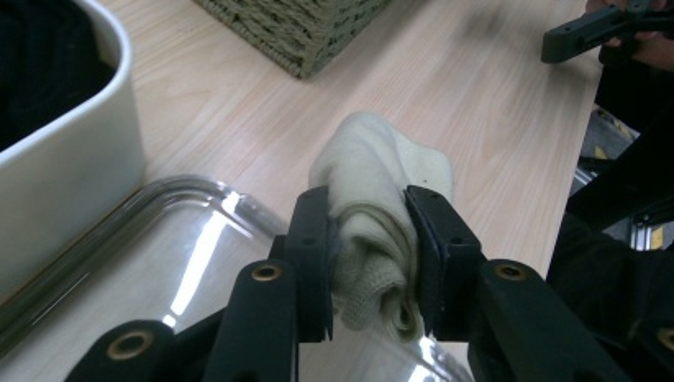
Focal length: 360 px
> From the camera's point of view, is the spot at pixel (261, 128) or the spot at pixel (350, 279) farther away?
spot at pixel (261, 128)
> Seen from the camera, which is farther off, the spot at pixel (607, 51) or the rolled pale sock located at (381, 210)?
spot at pixel (607, 51)
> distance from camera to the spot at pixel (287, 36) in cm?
20.8
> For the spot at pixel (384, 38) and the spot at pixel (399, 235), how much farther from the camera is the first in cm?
18.4
